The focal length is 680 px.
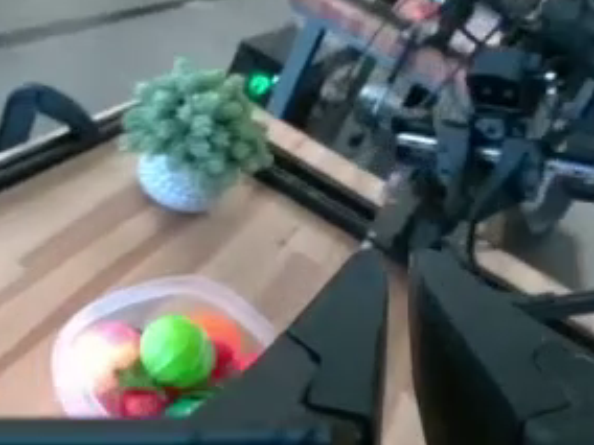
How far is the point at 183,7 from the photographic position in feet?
12.395

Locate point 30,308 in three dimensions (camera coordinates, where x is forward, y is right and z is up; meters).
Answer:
(0.547, -0.206, -0.065)

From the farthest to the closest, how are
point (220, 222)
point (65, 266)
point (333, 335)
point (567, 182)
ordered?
point (220, 222) → point (65, 266) → point (567, 182) → point (333, 335)

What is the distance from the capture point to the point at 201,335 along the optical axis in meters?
0.489

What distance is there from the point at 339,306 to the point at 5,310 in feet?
1.668

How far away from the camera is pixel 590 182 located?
53.9 cm

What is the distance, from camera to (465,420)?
0.075m

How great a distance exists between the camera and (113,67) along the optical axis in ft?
9.531

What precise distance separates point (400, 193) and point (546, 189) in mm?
323

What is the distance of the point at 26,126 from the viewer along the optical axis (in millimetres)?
731

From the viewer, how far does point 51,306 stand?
1.830 feet

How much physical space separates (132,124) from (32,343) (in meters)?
0.248

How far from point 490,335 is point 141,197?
67.1 centimetres

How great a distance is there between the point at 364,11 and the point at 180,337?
148.5 cm

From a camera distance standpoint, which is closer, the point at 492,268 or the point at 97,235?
the point at 97,235

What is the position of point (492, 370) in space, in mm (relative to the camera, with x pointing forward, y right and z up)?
(67, 20, -15)

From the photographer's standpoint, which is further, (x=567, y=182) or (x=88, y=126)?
(x=88, y=126)

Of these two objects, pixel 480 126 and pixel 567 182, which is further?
pixel 480 126

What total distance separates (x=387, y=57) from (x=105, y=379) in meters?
1.426

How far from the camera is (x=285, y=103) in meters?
2.046

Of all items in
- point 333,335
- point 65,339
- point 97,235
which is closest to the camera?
point 333,335

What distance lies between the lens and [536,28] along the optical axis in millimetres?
609

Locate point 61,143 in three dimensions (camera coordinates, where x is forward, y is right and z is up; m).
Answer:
(0.729, -0.247, 0.085)
